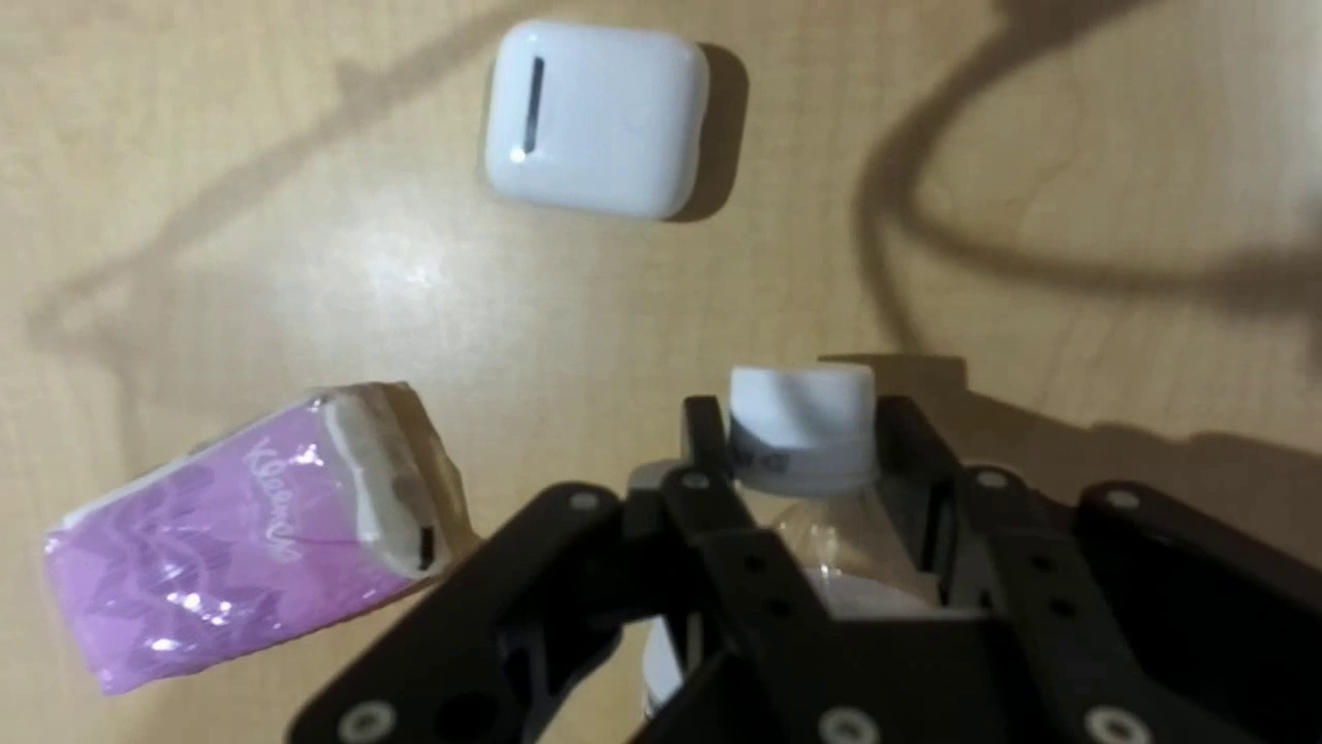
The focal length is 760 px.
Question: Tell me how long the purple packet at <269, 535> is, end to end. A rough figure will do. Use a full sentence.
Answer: The object referred to as the purple packet at <269, 535> is roughly 4 in long.

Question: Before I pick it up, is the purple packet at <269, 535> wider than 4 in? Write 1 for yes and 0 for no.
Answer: 0

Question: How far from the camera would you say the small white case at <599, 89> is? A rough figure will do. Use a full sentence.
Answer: From the lens, the small white case at <599, 89> is about 7 in away.

